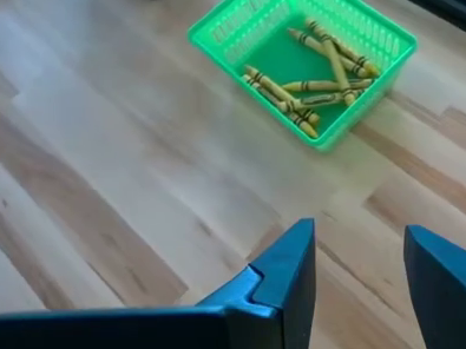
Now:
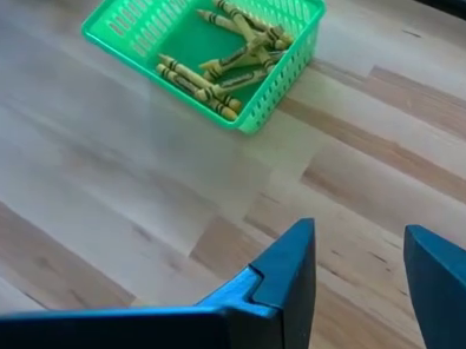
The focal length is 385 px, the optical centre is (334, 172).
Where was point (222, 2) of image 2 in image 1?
[313, 25]
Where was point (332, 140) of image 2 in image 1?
[399, 171]
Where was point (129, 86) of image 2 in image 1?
[214, 90]
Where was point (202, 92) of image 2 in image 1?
[283, 104]
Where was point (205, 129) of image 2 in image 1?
[279, 140]
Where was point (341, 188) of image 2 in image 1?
[402, 219]
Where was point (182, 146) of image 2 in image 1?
[254, 153]
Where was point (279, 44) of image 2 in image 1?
[361, 71]
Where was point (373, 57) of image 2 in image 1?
[450, 97]
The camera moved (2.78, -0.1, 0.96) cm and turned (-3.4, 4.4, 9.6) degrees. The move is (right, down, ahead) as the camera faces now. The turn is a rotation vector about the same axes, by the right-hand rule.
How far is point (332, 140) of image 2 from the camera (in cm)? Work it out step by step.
Same point in image 1: (399, 171)
Lens distortion: small
Without the rotation = (399, 171) rotated by (3.4, -4.4, -9.6) degrees = (366, 140)
Parallax in x = 366 - 332 = 34 px
Pixels from centre = 366 - 334 = 32 px
Depth = (focal length * move right - pixels from centre * move ahead) / parallax = (385 * 2.78 - 32 * 0.96) / 34 = (1070.3 - 30.72) / 34 = 1039.58 / 34 = 30.6 cm
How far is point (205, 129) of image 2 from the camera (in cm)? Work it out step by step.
Same point in image 1: (279, 140)
Lens distortion: small
Without the rotation = (279, 140) rotated by (3.4, -4.4, -9.6) degrees = (242, 129)
Parallax in x = 242 - 205 = 37 px
Pixels from centre = 242 - 334 = -92 px
Depth = (focal length * move right - pixels from centre * move ahead) / parallax = (385 * 2.78 - (-92) * 0.96) / 37 = (1070.3 - (-88.32)) / 37 = 1158.62 / 37 = 31.3 cm
